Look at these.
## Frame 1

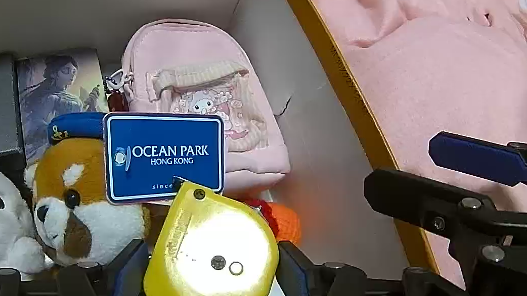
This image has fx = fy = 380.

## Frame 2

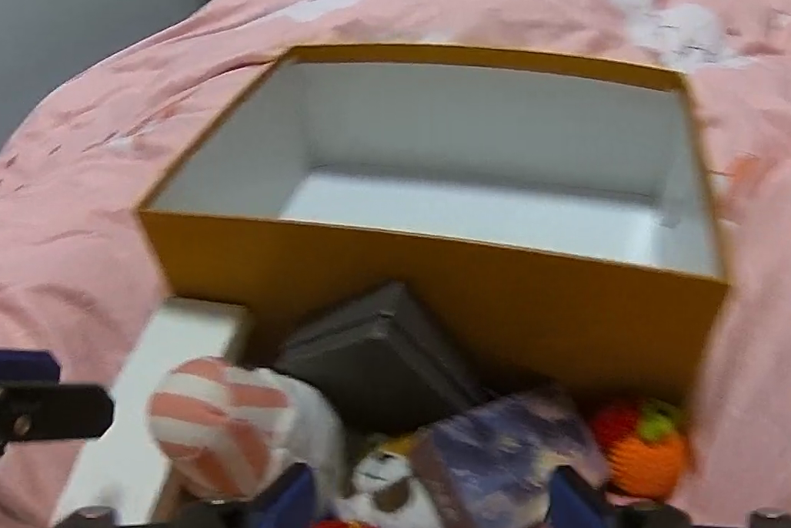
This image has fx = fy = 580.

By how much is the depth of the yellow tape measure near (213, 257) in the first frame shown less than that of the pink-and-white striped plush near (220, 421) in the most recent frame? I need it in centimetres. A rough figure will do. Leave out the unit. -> 10
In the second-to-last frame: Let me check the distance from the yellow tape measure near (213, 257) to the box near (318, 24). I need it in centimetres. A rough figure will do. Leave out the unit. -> 13
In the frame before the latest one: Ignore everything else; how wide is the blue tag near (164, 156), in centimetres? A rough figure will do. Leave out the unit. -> 4
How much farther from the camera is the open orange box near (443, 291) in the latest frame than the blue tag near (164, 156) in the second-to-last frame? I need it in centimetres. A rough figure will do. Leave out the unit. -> 12
